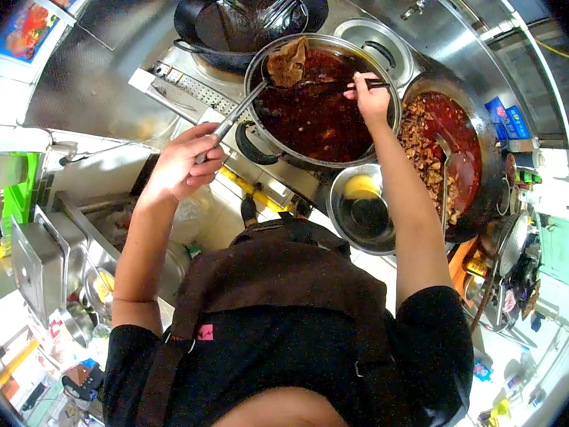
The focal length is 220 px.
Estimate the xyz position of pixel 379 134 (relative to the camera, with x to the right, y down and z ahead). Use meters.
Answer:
(0.176, -0.148, 0.359)

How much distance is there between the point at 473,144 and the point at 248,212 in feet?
3.978

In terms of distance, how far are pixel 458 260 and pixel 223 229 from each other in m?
1.167

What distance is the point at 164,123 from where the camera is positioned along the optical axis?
1.089 meters

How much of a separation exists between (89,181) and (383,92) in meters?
1.198

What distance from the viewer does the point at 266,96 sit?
472mm

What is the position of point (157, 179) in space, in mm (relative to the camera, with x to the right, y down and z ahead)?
(-160, -43, 240)

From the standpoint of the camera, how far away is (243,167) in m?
1.316

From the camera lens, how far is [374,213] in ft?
1.988

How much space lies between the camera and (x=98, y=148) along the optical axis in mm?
631

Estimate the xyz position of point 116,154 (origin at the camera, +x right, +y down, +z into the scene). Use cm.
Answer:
(-80.6, -28.9, 79.0)

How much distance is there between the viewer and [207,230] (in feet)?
3.597

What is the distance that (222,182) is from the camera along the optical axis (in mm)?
1318

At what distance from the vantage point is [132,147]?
2.961 feet

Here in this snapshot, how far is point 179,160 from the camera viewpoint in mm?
243
